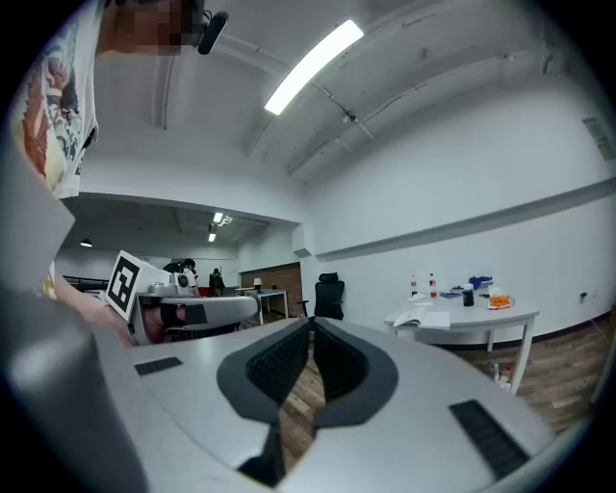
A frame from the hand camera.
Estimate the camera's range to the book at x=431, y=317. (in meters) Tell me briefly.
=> The depth is 0.76 m.
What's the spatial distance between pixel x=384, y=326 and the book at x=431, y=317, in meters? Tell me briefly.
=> They're about 1.31 m apart.
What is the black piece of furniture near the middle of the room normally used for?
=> Sitting on
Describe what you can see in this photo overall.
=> A wide fisheye view shows a large room with pale walls, a wood-look floor and a bright strip light on the ceiling. A grey gripper with dark, ridged jaws fills the foreground, and a person in a patterned shirt stands at the left. Further back are a white table with various items on it, a black office chair and more people and furniture.
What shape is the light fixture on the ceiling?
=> It is a long, narrow strip that looks slightly curved in this view.
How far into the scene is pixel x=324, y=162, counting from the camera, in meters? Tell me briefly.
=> Around 2.64 m.
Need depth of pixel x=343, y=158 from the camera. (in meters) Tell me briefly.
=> The camera is 2.40 m from pixel x=343, y=158.
